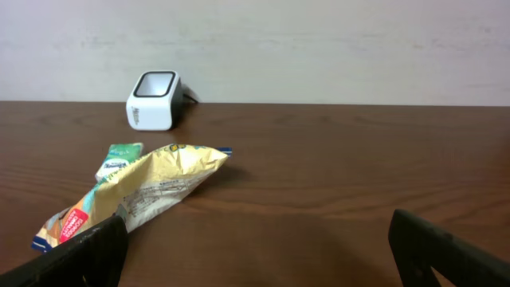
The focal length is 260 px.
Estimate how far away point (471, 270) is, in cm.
6.0
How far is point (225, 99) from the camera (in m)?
0.619
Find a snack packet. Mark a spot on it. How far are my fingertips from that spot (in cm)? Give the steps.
Where the fingertips would meet: pixel (252, 237), depth ≈ 9.5 cm
Snack packet: pixel (139, 191), depth ≈ 28.2 cm
Forward = object depth - fingertip depth = 28.2 - 9.5 = 18.7 cm
Right of the fingertips ≈ -12.4 cm
Down from the fingertips ≈ 1.9 cm
Total distance = sqrt(forward^2 + right^2 + down^2) = sqrt(18.7^2 + (-12.4)^2 + 1.9^2) = 22.5 cm
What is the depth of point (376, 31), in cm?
51.9
